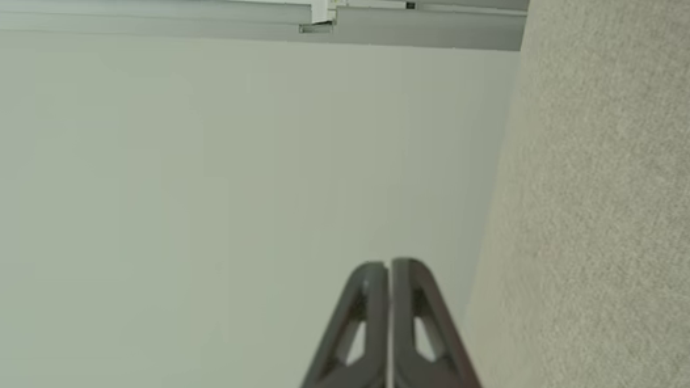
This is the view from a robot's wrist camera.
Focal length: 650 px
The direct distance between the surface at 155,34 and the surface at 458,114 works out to 34.3 cm.
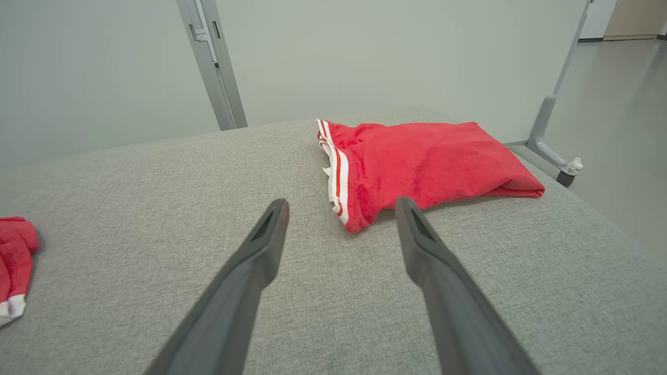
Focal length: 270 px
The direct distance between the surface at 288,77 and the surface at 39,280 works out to 61.9 cm.
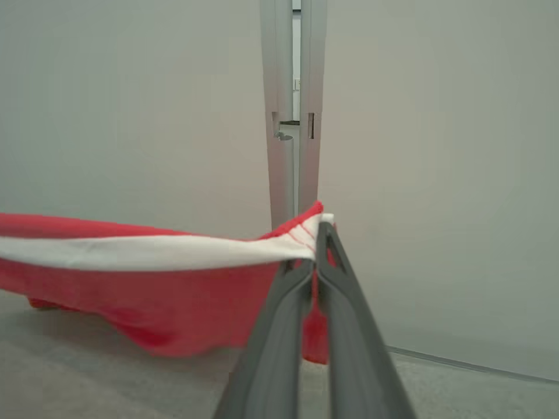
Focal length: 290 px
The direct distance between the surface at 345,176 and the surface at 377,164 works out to 4.8 cm.
